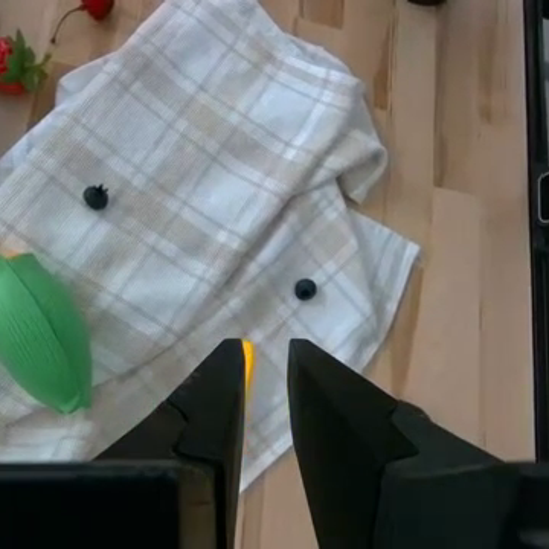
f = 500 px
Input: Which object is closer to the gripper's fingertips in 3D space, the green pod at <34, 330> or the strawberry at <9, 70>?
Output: the green pod
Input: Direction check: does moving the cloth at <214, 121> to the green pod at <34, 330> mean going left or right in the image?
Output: left
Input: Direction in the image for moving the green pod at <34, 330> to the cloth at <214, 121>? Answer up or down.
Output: up
